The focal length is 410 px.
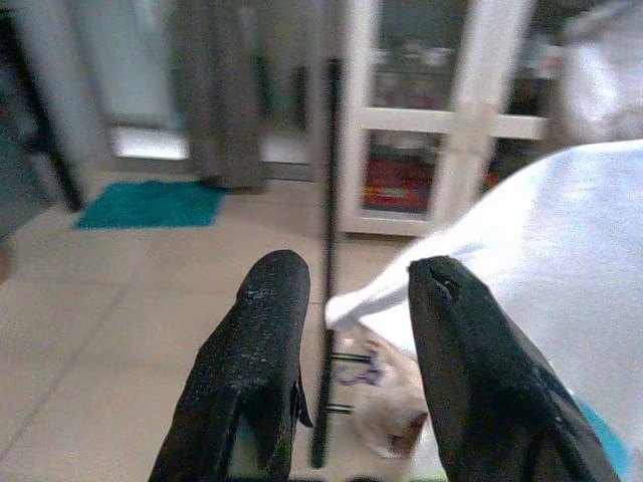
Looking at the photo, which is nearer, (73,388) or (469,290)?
(469,290)

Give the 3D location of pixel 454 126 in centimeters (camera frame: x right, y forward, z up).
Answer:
(32.8, 103.9, 29.3)

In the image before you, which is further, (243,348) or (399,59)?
(399,59)

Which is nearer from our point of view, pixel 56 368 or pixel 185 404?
pixel 185 404

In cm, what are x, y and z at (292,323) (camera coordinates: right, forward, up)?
(-0.6, 7.0, -1.4)

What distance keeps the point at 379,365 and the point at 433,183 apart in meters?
0.54

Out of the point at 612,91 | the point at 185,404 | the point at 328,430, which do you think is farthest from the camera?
the point at 328,430

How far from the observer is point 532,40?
976mm

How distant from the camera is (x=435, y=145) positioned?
1.11 meters

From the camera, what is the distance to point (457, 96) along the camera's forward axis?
1.00 m

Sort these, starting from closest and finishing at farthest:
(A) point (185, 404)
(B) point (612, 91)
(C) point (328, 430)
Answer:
(A) point (185, 404)
(B) point (612, 91)
(C) point (328, 430)

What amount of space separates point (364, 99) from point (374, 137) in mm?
126

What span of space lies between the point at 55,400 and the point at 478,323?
1063 mm

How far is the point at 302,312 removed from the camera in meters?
0.08

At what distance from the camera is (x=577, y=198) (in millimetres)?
219

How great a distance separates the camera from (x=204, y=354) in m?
0.07

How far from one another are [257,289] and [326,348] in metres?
0.86

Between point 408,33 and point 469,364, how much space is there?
41.70 inches

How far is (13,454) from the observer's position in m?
0.80

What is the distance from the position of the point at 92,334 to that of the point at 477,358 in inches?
44.64

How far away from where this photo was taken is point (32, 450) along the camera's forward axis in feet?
2.64

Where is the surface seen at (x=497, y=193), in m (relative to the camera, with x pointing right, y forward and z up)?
(0.104, 0.246, 0.029)

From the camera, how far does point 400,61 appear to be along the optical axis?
102.2 centimetres
